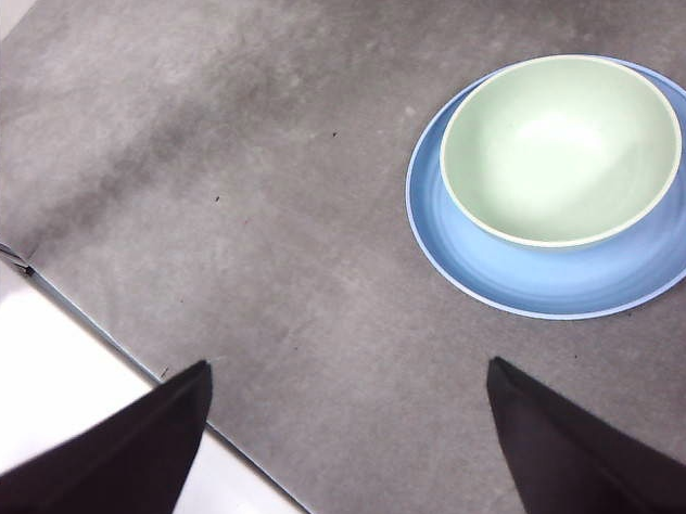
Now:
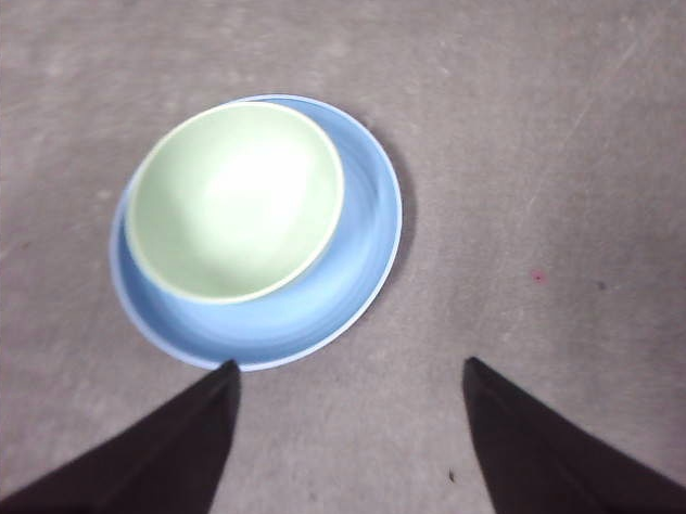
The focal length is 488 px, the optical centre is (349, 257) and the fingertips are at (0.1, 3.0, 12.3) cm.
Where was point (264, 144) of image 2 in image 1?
[586, 105]
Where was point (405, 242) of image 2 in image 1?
out of view
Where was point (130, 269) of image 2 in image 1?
[415, 182]
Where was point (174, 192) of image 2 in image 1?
[484, 127]
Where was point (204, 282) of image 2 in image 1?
[485, 214]
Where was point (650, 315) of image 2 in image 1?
out of view
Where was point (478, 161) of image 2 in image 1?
out of view
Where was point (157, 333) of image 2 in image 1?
[424, 244]
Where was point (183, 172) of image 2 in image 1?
[498, 111]
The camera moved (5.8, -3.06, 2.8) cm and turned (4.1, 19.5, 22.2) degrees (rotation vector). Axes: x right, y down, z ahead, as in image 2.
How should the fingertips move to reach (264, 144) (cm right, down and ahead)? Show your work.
Same point in image 1: (586, 105)
Lens distortion: small
Without the rotation = (586, 105) rotated by (-4.1, -19.5, -22.2) degrees = (345, 112)
Parallax in x = 345 − 264 = 81 px
Pixels from centre = 345 − 349 = -4 px
Depth = (focal length × move right − pixels from centre × move ahead) / parallax = (488 × 5.8 − (-4) × 2.8) / 81 = (2830.4 − (-11.2)) / 81 = 2841.6 / 81 = 35.1 cm
Right of the camera = (x − centre x) × depth / focal length = (264 − 349) × 35.1 / 488 = -6.1 cm
Down from the camera = (y − centre y) × depth / focal length = (144 − 257) × 35.1 / 488 = -8.1 cm
Offset = (right, down, depth) − fingertips = (-6.1, -8.1, 35.1) − (0.1, 3.0, 12.3) = (-6.2, -11.1, 22.8) cm
Between the fingers? no
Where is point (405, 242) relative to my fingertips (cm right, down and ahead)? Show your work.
Same point in image 1: out of view, so can't triangulate
Depth by eye ≈ 33.8 cm
Right of the camera = (x − centre x) × depth / focal length = (405 − 349) × 33.8 / 488 = 3.9 cm
Down from the camera = (y − centre y) × depth / focal length = (242 − 257) × 33.8 / 488 = -1.0 cm
Offset = (right, down, depth) − fingertips = (3.9, -1.0, 33.8) − (0.1, 3.0, 12.3) = (3.8, -4.0, 21.5) cm
Between the fingers? no
